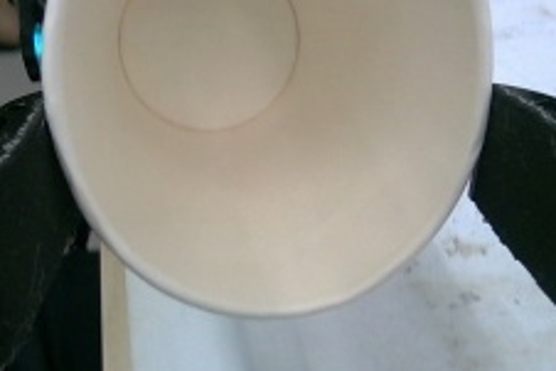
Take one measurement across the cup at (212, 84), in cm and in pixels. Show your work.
Real span ≈ 7.7 cm
Endpoints: (45, 84), (488, 84)
Span in pixels = 488 − 45 = 443 px
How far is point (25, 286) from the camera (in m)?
0.08
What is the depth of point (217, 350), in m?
0.25
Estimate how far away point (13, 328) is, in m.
0.08
